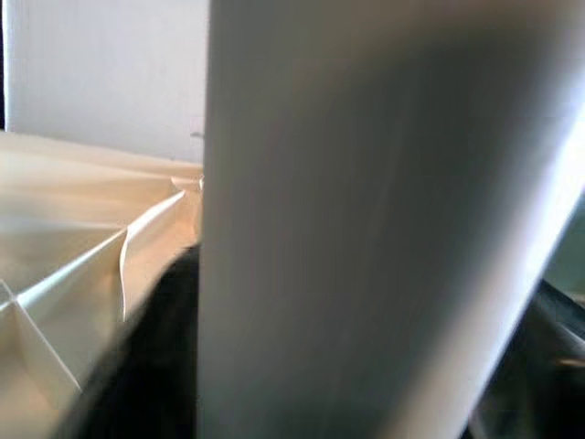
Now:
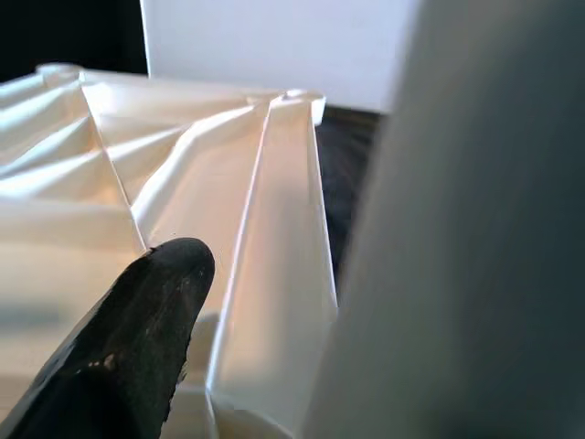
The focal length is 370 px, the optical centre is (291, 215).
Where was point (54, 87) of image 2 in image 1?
out of view
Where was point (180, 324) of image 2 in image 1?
on the gripper
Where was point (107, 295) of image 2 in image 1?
on the gripper
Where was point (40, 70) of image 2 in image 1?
out of view
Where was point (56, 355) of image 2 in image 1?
on the gripper
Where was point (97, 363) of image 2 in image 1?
on the gripper
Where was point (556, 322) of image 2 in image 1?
out of view
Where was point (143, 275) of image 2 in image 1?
on the gripper
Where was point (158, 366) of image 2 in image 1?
on the gripper
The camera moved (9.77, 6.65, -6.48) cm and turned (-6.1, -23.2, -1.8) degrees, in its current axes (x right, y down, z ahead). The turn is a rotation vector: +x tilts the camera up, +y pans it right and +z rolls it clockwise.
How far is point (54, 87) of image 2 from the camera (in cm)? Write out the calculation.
In image 1: out of view, so can't triangulate
Estimated depth ≈ 35.7 cm
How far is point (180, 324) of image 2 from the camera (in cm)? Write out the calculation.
In image 1: it moves with the camera, so can't triangulate
Estimated depth ≈ 7.6 cm
